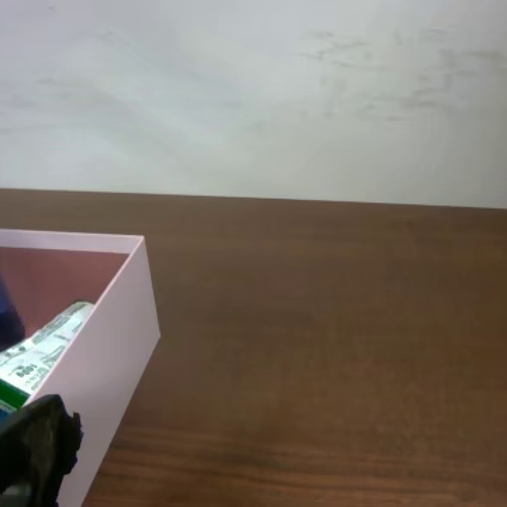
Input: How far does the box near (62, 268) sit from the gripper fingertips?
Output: 30.0 cm
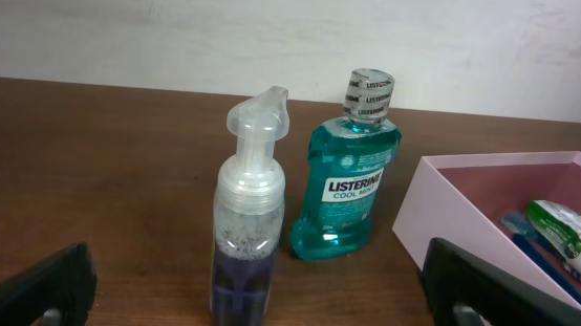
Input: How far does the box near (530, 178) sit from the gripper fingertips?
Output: 38.5 cm
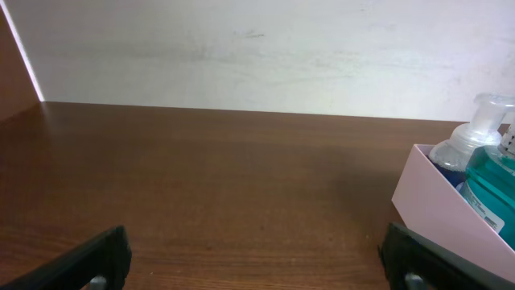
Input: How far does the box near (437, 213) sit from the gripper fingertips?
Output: 26.0 cm
